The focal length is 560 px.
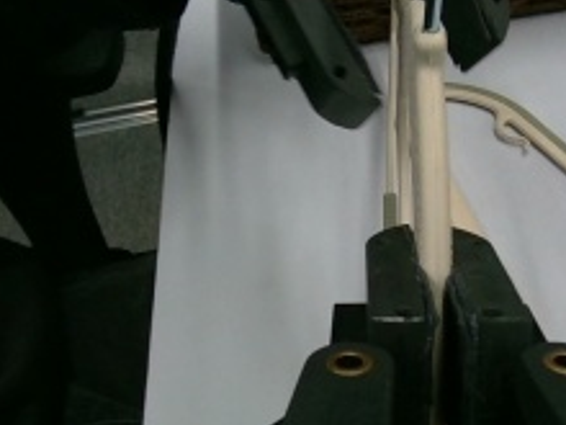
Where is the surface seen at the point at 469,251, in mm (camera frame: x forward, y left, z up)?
(96, -33, -7)

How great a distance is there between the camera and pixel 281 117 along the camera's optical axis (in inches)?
13.56

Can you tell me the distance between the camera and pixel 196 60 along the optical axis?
400mm

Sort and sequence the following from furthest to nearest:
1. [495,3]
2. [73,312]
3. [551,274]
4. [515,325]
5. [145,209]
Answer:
[145,209]
[73,312]
[551,274]
[495,3]
[515,325]

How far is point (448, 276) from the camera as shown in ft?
0.289

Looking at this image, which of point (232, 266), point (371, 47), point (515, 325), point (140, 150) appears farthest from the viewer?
point (140, 150)

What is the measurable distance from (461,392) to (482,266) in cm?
2.2

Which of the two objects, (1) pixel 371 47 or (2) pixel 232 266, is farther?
(1) pixel 371 47

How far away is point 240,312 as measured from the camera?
0.851ft

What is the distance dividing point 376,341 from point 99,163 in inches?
56.73

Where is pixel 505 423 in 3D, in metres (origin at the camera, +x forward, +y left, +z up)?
(0.073, -0.031, -0.030)

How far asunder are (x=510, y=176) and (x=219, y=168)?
15.9 cm

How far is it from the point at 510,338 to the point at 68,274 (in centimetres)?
42.1

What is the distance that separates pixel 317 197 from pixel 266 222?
0.099 ft

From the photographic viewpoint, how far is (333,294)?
0.834 feet

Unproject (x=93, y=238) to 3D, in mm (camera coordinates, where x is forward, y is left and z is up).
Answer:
(572, 177, -26)

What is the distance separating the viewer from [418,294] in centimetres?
8.2

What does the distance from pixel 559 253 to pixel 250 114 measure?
7.80 inches

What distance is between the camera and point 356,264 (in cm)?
26.3

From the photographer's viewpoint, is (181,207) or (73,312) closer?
(181,207)

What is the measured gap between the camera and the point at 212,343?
252 mm

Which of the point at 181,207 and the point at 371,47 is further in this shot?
the point at 371,47

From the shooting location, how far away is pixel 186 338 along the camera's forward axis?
0.257 m
